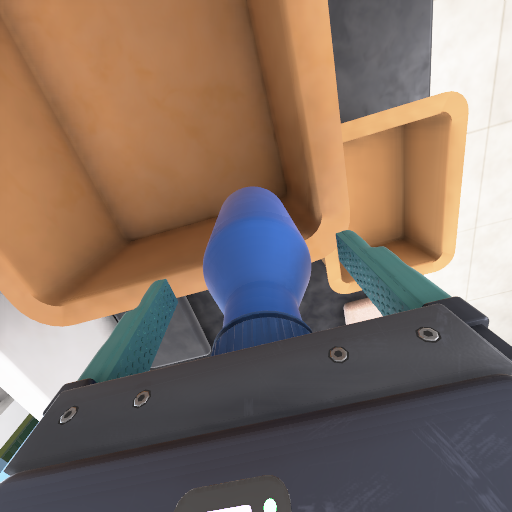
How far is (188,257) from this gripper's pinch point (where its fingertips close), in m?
0.184

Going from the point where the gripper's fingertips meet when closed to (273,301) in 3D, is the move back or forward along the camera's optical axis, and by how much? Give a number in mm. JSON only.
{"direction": "back", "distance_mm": 57}

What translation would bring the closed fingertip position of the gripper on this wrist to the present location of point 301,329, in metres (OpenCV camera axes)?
(0.018, 0.017, -0.070)

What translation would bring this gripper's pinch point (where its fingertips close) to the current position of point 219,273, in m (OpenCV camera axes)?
(-0.017, 0.001, -0.027)

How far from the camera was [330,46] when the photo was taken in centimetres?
19.7

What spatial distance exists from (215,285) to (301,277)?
0.047 meters

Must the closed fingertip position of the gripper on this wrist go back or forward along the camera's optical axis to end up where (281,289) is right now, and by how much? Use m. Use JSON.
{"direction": "back", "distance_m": 0.046}

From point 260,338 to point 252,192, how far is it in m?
0.157

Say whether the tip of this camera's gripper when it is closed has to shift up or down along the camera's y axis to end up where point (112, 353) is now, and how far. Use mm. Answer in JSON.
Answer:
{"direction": "down", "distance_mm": 32}

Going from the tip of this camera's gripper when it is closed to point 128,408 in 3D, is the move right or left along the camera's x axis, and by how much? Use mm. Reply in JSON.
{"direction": "left", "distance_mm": 29}

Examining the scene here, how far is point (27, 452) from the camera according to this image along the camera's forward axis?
0.181 ft

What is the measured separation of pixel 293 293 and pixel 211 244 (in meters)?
0.058

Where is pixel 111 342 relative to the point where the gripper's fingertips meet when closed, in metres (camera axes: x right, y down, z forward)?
(-0.063, 0.030, -0.047)

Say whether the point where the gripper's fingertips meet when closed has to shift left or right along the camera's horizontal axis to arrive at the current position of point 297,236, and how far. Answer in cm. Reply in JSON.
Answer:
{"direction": "right", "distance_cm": 2.7}

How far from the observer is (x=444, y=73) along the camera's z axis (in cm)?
116.0

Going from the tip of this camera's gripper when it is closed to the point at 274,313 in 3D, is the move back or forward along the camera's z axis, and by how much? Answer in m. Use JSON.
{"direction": "back", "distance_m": 0.068}

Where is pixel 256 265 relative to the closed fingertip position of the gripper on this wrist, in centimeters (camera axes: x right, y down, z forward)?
(0.3, -0.4, -3.7)

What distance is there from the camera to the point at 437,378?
0.045 metres

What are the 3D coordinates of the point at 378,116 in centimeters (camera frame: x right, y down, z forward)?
(17.1, -19.4, 32.7)

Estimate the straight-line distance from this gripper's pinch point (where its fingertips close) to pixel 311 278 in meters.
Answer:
0.444
